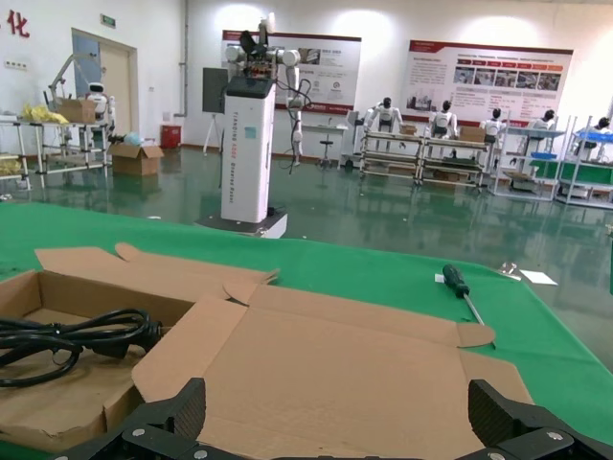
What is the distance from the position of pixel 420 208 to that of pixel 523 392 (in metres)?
4.393

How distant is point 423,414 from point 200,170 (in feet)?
18.393

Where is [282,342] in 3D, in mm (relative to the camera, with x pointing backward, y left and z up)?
(-402, 28, -118)

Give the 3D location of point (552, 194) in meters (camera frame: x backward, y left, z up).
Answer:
(-5.461, -3.578, 0.562)

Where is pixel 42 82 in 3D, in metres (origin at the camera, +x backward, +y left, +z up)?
(-4.752, 3.408, 1.914)

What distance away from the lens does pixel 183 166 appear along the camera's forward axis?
18.810 feet

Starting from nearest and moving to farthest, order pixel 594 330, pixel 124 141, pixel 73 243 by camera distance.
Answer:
pixel 73 243 → pixel 594 330 → pixel 124 141

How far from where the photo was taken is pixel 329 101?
633.5 centimetres

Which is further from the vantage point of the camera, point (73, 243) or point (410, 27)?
point (410, 27)

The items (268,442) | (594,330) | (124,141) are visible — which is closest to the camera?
(268,442)

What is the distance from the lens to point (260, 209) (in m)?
2.599

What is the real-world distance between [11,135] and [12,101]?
1.708 ft

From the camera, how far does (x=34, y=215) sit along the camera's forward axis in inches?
33.10

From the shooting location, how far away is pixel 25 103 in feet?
15.079

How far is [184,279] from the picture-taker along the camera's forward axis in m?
0.555

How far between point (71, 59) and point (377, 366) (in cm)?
608.5

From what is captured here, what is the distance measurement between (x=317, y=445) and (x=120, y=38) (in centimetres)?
678.8

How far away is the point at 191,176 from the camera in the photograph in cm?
511.7

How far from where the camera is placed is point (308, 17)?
6.072 meters

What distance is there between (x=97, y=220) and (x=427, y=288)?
724mm

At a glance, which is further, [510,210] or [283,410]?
[510,210]

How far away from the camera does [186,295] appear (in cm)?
47.2

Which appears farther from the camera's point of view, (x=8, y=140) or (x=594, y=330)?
(x=8, y=140)
